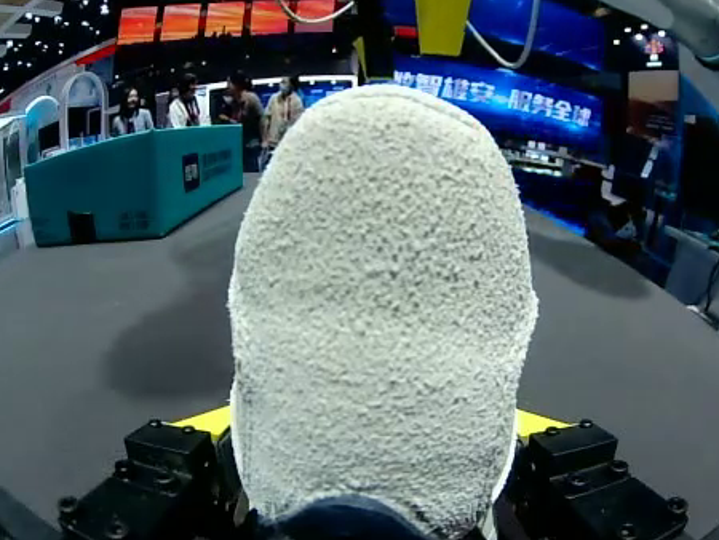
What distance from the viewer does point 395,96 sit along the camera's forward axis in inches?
2.43

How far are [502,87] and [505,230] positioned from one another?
2.63 m

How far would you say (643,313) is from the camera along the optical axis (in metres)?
0.23

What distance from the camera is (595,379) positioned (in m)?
0.16

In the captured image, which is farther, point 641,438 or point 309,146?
point 641,438

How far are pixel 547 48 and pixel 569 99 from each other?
483mm

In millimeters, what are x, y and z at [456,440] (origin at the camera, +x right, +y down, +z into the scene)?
(18, 33, 57)

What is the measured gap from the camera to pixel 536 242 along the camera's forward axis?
0.41 metres

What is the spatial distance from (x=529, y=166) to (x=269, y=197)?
280.0 centimetres

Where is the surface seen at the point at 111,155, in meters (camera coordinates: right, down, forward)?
(-0.325, -0.151, 0.334)

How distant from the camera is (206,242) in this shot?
0.37 metres

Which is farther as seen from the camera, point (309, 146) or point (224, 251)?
point (224, 251)

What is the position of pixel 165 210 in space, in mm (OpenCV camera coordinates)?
(-258, -81, 392)

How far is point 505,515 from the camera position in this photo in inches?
3.60

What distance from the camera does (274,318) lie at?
0.06 m

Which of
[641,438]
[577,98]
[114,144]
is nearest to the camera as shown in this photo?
[641,438]

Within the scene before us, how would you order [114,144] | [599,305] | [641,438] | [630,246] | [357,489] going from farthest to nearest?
[630,246] > [114,144] > [599,305] > [641,438] > [357,489]

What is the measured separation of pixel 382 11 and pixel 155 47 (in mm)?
5750

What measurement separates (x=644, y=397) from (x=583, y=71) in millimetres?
3041

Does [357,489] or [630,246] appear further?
[630,246]

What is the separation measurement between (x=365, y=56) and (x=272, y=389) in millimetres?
228

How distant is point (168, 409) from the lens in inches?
5.54

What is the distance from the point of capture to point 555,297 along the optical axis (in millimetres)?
260
